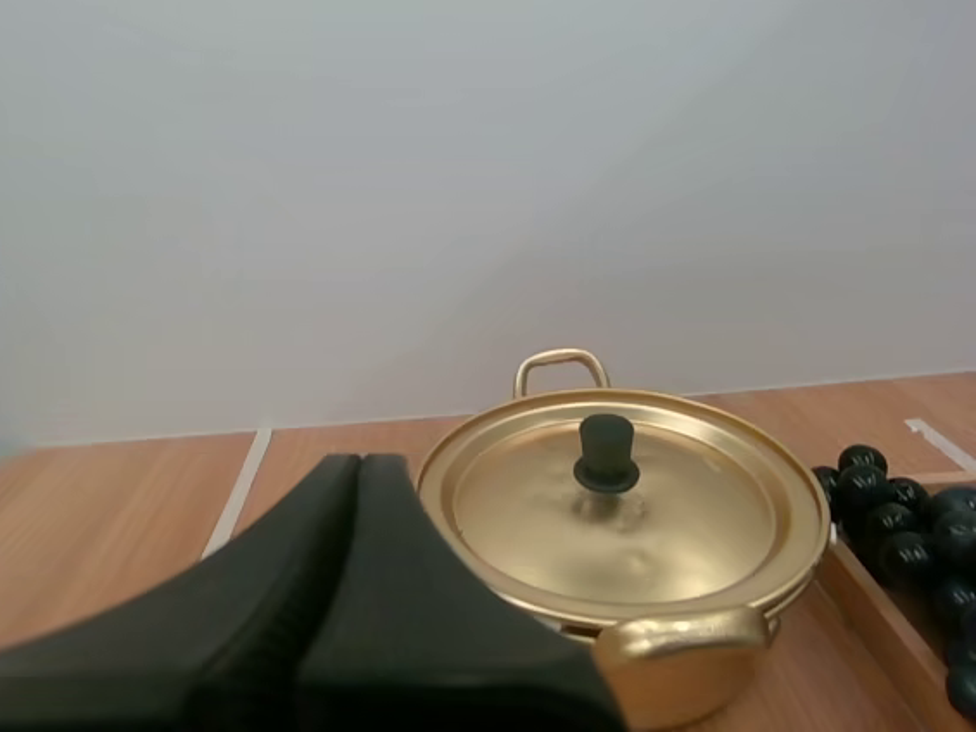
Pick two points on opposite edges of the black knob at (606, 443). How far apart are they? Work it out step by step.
True span ≈ 3.3 cm
Edges: (606, 415), (606, 494)
Apparent span = 494 - 415 = 79 px
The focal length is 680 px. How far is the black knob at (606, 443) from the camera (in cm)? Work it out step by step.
Distance from the camera = focal length · true span / apparent span = 680 · 3.3 / 79 = 28.4 cm
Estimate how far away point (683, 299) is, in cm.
47.8
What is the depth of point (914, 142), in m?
0.44
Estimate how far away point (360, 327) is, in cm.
48.8
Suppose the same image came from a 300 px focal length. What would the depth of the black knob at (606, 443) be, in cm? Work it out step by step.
Distance from the camera = focal length · true span / apparent span = 300 · 3.3 / 79 = 12.5 cm
